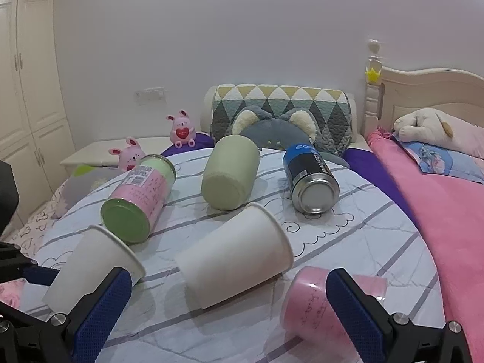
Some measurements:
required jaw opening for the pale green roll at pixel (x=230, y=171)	7 centimeters.
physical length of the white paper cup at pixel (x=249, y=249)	9 centimeters.
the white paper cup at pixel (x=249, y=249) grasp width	6 centimeters.
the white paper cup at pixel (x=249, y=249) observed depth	18 centimeters.
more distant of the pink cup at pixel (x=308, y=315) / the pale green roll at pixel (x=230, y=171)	The pale green roll.
